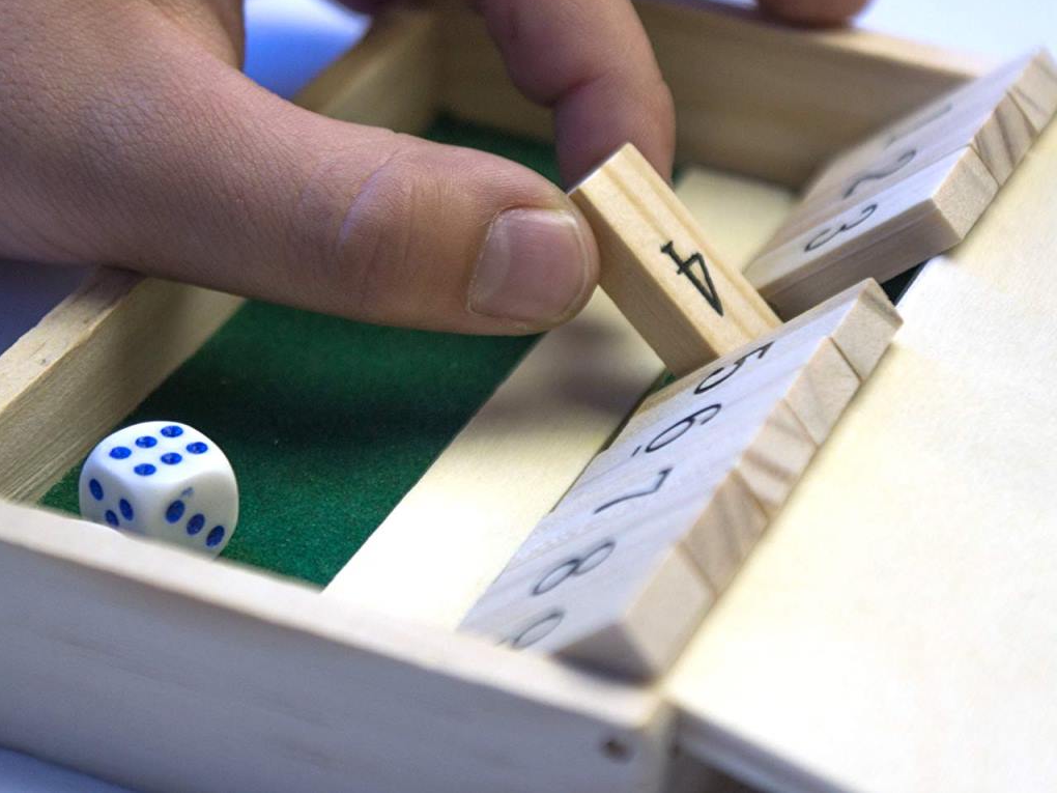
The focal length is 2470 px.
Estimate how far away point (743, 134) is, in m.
0.332
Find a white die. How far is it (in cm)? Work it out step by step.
Location: (162, 486)
Endpoints: (86, 463), (236, 507)
Size in pixels = √((236 − 86)² + (507 − 463)²) = 156 px
True size ≈ 1.6 cm
Distance = focal length × true size / size in pixels = 2470 × 1.6 / 156 = 25.3 cm
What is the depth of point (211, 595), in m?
0.225
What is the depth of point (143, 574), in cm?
22.7
